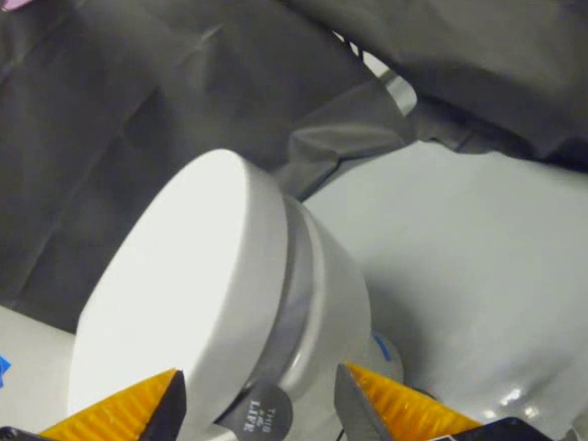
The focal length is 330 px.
**Question:** Checking: how far is the pale floor at pixel (x=503, y=279) from my camera right now?
**Answer:** roughly 42.3 centimeters

**Question:** Find which of the surface at (x=54, y=189) and the surface at (x=16, y=112) lies farther from the camera.
**Answer:** the surface at (x=54, y=189)

**Question:** Please compute the straight-line distance between the black cloth wall at pixel (x=58, y=127) and the pale floor at pixel (x=503, y=279).
**Answer:** roughly 105.8 centimeters

**Question:** camera to the black cloth wall at pixel (x=58, y=127) distance pls
**Answer:** roughly 67.1 centimeters

**Question:** Not the pixel distance, the real one: how far is the surface at (x=16, y=112) from the surface at (x=54, y=189)?
**Answer:** roughly 29.2 centimeters

**Question:** How far apart, point to point, are the surface at (x=339, y=204) and the surface at (x=43, y=207)?
**Answer:** roughly 84.5 centimeters

**Question:** The surface at (x=57, y=407) or the surface at (x=434, y=155), farther from camera?
**Answer:** the surface at (x=434, y=155)

**Question:** What's the depth of the surface at (x=164, y=57) in this frame?
**Answer:** roughly 71.2 centimeters

